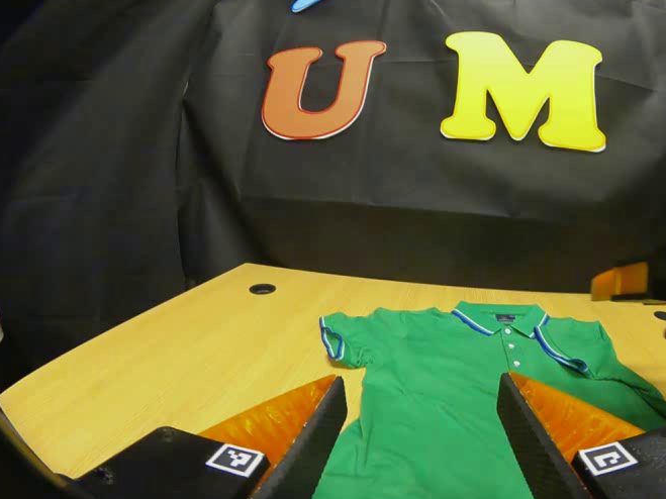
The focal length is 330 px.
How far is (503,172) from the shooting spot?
521mm

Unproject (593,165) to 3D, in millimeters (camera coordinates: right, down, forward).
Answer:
(476, -191, 442)

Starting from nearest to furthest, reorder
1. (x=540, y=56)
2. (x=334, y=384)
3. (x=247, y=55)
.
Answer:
(x=334, y=384), (x=540, y=56), (x=247, y=55)

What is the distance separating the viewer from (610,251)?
466 millimetres

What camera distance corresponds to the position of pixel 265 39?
26.11 inches

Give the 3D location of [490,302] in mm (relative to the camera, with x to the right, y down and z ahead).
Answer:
(276, 110, 518)

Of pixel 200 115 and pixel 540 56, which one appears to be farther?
pixel 200 115

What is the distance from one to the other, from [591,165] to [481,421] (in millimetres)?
552

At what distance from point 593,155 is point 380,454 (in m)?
0.65

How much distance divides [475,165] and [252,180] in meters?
0.49

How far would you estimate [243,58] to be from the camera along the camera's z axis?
2.219ft

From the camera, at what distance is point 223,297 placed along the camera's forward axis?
564mm

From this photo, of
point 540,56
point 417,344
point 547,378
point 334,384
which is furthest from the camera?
point 540,56

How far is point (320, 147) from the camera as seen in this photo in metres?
0.65

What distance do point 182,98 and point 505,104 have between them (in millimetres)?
804

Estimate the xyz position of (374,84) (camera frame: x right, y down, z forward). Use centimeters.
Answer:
(6.1, -38.7, 58.9)

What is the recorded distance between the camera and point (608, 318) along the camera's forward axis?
38.1cm

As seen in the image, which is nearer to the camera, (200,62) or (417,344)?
(417,344)

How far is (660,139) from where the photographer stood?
1.173ft

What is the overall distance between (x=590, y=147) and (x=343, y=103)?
0.51 m

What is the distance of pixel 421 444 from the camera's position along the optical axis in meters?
0.23

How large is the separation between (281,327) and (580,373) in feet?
1.33

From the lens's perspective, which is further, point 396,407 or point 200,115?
point 200,115
